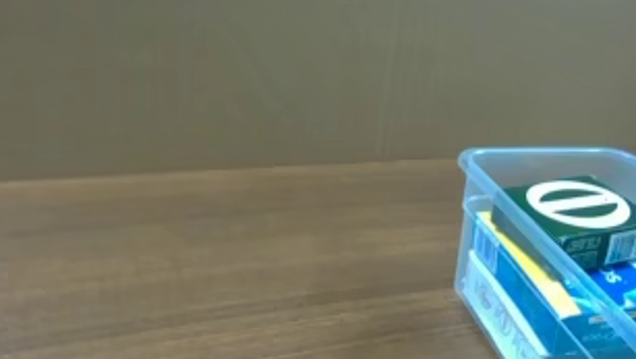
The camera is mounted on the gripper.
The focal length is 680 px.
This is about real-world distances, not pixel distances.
1. Determine the distance from pixel (616, 100) to pixel (469, 11).
0.210 m
2. Where along the depth axis is pixel (131, 152), counting from the camera?
0.594 m
3. How far is pixel (131, 152) to pixel (9, 191)?
0.103 m
4. i need the depth for pixel (9, 191)
0.558 m
5. Estimate depth: pixel (469, 11).
0.619 m
6. Hey, which is nearer the camera, pixel (436, 179) or pixel (201, 235)?
Pixel (201, 235)
